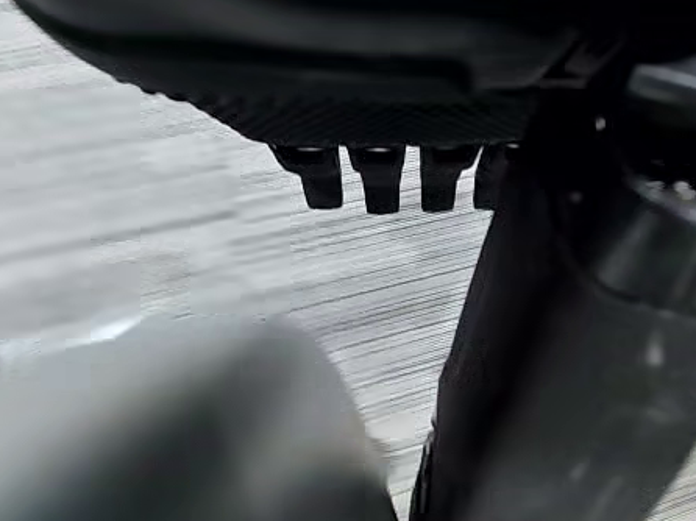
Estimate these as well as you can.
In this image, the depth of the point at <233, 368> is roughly 0.139 metres.
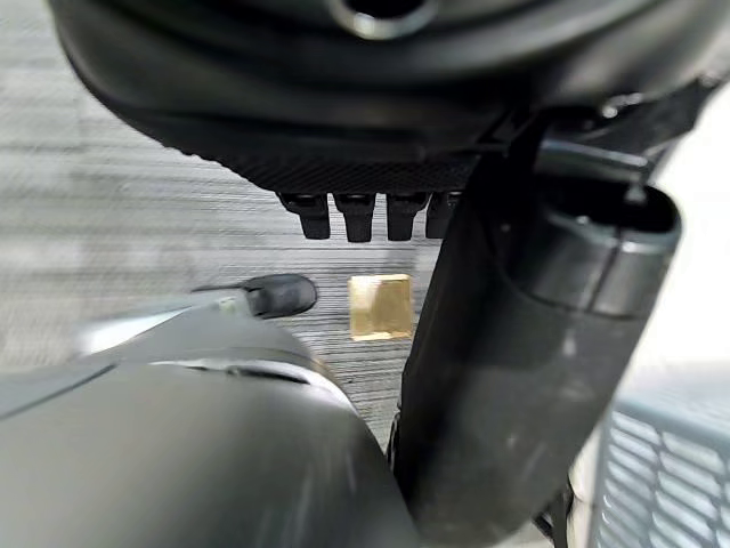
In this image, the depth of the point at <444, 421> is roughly 0.064 metres.
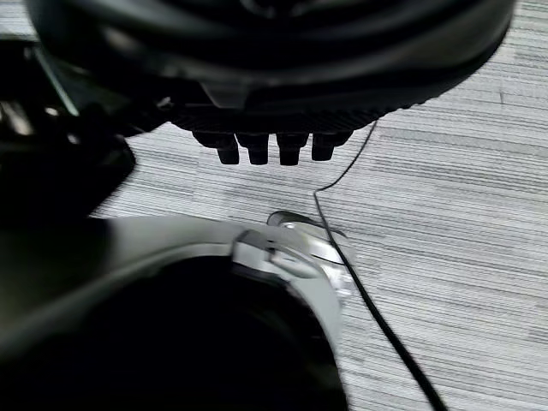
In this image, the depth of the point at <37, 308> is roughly 0.060 metres.
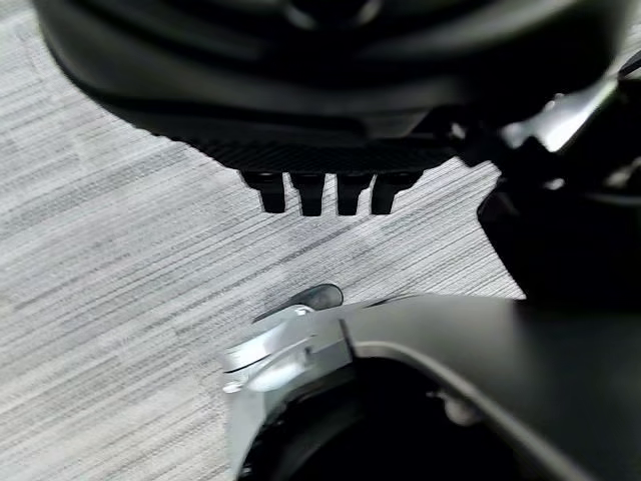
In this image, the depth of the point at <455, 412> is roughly 0.077 metres.
